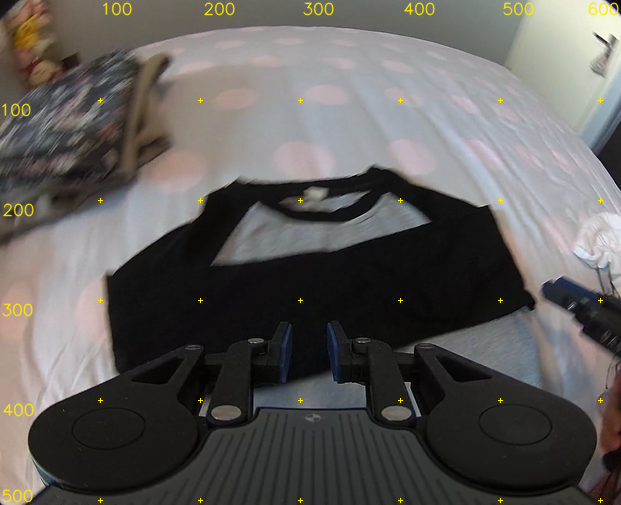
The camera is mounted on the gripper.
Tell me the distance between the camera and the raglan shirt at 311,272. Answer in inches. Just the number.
9.7

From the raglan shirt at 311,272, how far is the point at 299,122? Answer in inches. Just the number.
9.3

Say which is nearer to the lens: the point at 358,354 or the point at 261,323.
point at 358,354

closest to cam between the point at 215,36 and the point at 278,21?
point at 215,36

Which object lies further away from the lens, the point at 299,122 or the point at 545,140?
point at 545,140

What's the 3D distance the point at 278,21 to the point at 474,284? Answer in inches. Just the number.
62.0

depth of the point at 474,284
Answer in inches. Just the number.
10.1

